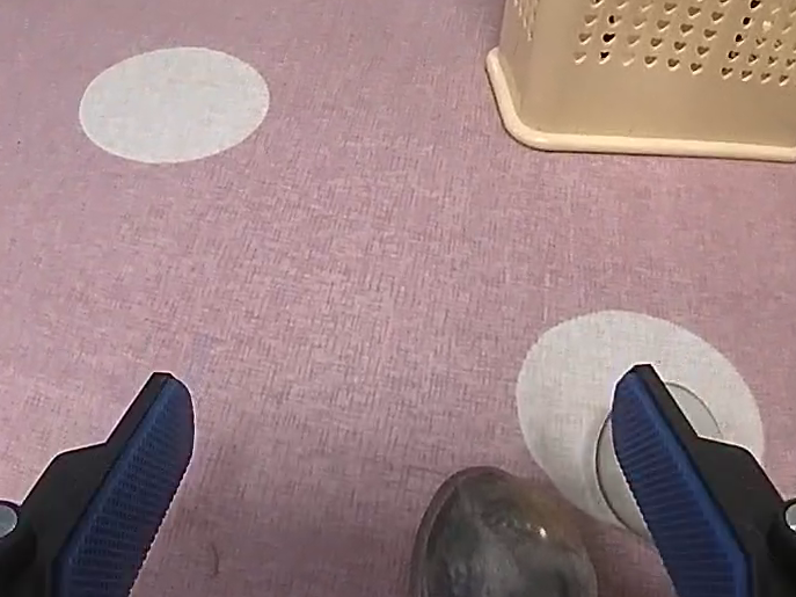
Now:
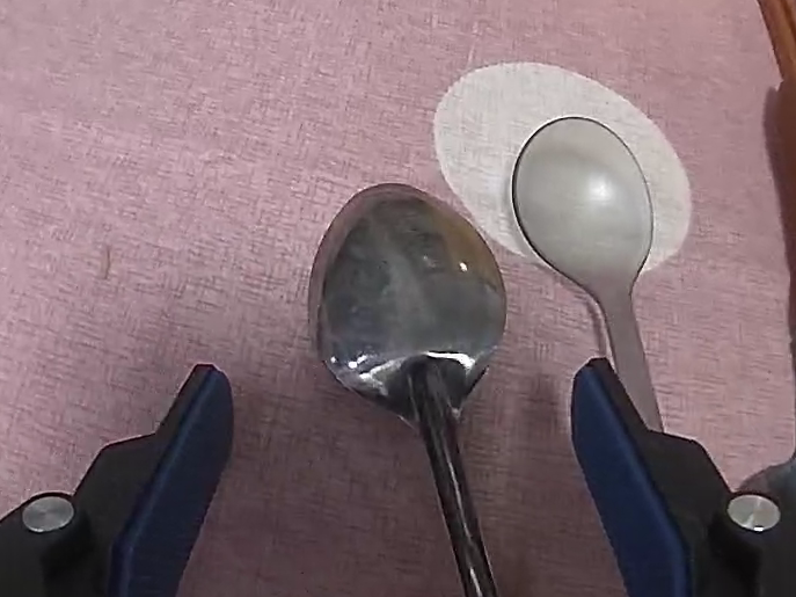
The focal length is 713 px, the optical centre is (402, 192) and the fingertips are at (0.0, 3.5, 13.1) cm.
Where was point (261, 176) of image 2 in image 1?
[354, 468]
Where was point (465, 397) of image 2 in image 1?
out of view
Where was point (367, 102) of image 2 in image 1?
[450, 378]
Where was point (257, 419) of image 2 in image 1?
out of view
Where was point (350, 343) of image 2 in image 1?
out of view
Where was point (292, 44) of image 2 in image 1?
[371, 319]
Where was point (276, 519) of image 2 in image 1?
out of view
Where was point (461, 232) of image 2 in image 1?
[547, 504]
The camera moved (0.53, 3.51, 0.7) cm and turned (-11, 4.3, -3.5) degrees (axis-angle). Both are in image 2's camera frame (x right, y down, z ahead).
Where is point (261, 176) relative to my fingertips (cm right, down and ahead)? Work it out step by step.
Match in image 1: (354, 468)
Lens distortion: too large to triangulate
Depth ≈ 15.6 cm
Right of the camera = (x - centre x) · depth / focal length = (261 - 402) · 15.6 / 713 = -3.1 cm
Down from the camera = (y - centre y) · depth / focal length = (176 - 192) · 15.6 / 713 = -0.4 cm
From the fingertips = (right, down, depth) - fingertips = (-3.1, -0.4, 15.6) - (0.0, 3.5, 13.1) = (-3.1, -3.9, 2.5) cm
Is that point where the fingertips would close? no
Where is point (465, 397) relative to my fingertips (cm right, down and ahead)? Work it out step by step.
Match in image 1: out of view, so can't triangulate
Depth ≈ 12.4 cm
Right of the camera = (x - centre x) · depth / focal length = (465 - 402) · 12.4 / 713 = 1.1 cm
Down from the camera = (y - centre y) · depth / focal length = (397 - 192) · 12.4 / 713 = 3.6 cm
From the fingertips = (right, down, depth) - fingertips = (1.1, 3.6, 12.4) - (0.0, 3.5, 13.1) = (1.1, 0.1, -0.7) cm
Is that point where the fingertips would close? yes
